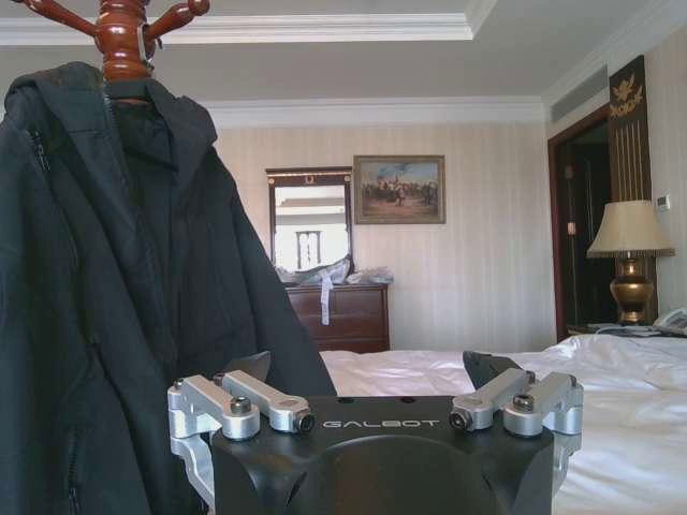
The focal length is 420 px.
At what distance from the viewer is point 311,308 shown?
321.5cm

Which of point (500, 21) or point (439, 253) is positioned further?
point (439, 253)

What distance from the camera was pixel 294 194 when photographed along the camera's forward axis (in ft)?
12.045

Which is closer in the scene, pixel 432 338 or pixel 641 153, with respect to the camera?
pixel 641 153

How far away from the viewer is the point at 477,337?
3.733m

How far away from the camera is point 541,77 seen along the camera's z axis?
3.458m

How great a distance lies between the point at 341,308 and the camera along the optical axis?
322.5cm

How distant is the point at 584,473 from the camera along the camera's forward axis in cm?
70.1

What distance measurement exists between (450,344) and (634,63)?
95.71 inches

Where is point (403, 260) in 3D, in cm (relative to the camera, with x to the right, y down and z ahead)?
(50.7, -2.2, 374.3)

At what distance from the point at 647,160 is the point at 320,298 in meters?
2.347

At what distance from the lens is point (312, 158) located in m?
3.742

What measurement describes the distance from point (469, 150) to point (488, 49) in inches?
38.36

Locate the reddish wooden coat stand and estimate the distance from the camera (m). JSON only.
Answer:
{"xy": [123, 32], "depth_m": 0.648}

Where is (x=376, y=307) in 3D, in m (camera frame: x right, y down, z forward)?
(0.234, 0.342, 3.239)

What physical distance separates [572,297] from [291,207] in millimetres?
2553

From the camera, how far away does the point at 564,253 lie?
3678 mm
